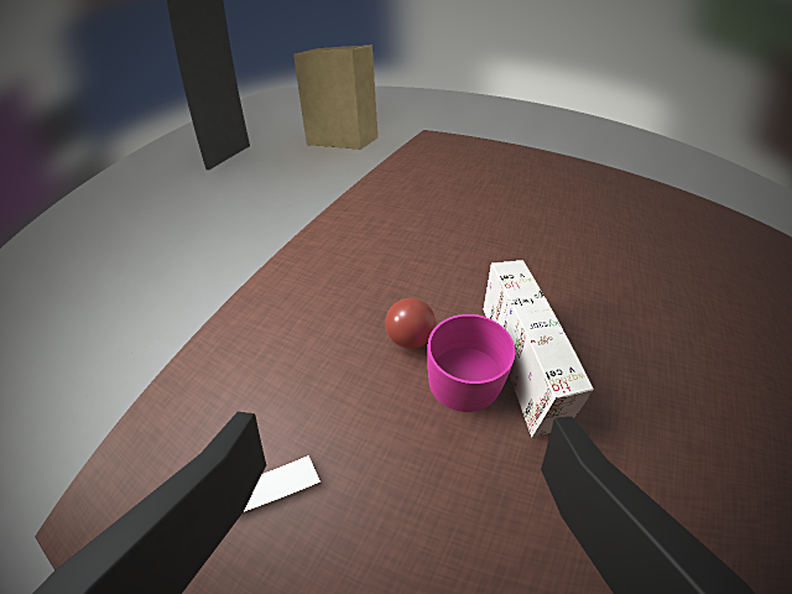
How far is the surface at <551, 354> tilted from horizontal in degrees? 0 degrees
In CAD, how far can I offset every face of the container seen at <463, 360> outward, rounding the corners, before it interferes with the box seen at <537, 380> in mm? 5 millimetres
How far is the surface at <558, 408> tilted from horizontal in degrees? 90 degrees
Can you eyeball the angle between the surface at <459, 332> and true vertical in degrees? 2 degrees
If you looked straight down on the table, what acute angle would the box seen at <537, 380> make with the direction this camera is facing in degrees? 5 degrees
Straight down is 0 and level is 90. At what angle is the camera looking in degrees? 46 degrees
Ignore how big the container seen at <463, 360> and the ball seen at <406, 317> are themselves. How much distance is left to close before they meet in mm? 9 millimetres
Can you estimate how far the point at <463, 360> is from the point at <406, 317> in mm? 60 millimetres
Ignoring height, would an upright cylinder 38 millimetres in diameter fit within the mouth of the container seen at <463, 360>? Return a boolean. true
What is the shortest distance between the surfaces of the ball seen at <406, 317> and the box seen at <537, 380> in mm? 53 millimetres
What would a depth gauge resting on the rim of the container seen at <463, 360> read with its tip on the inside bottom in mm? 38 millimetres
